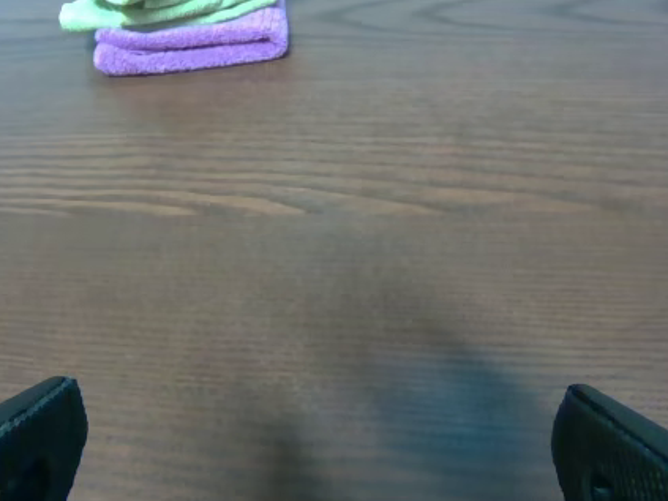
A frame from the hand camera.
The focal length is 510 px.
If the jaws kept going straight ahead, would they pass within 0.02m of the purple cloth at (250, 40)? True or false?
=> false
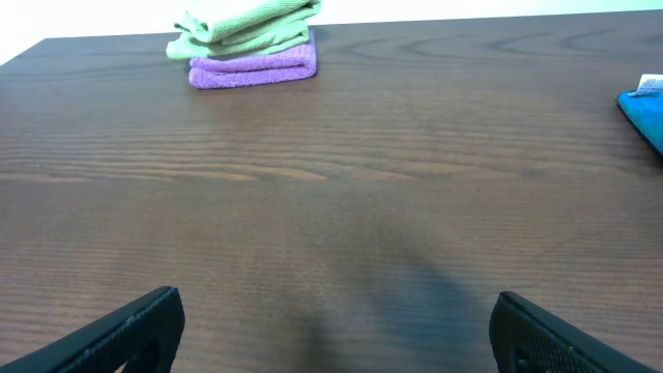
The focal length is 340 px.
If the jaws kept going straight ahead, would they pass within 0.041m of the purple cloth at (288, 65)? True or false?
=> false
